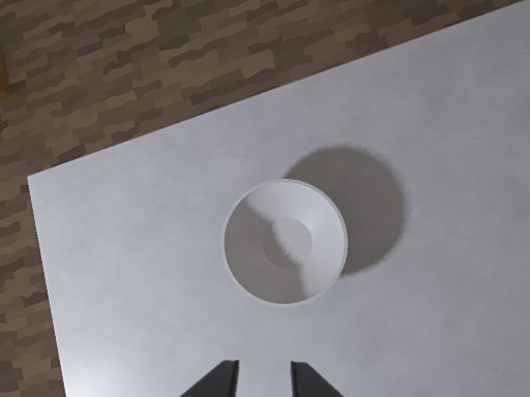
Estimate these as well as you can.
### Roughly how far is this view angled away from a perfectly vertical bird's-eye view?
13°.

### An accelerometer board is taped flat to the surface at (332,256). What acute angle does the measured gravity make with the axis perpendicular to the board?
48°.

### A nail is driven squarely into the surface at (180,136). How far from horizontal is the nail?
90°.

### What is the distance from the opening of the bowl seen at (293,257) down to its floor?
38 millimetres.

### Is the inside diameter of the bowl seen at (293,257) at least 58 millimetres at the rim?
Yes.

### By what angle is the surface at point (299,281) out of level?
39°.

